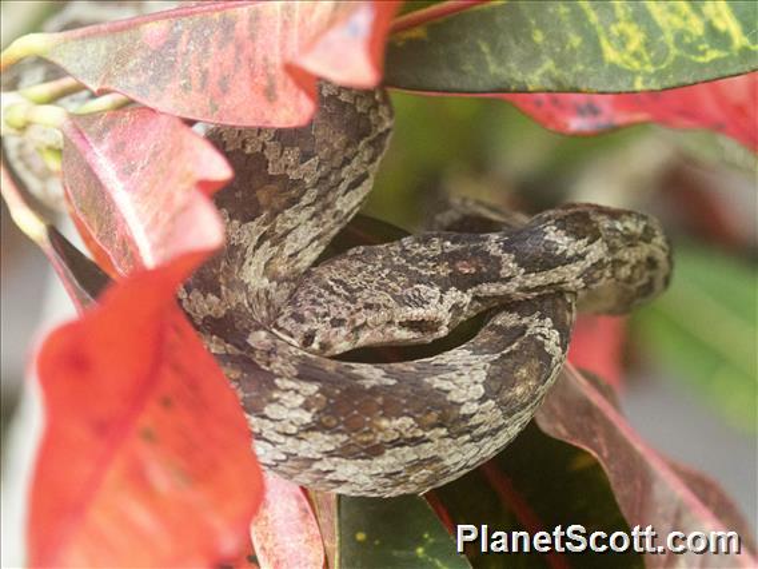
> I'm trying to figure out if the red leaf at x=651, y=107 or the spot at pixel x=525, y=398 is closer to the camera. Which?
The spot at pixel x=525, y=398
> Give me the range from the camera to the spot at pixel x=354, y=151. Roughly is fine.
10 inches
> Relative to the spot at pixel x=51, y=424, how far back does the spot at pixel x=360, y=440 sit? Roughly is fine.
2 inches
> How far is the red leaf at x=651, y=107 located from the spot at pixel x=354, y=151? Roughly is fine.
3 inches
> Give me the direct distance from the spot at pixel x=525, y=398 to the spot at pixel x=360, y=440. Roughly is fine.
1 inch
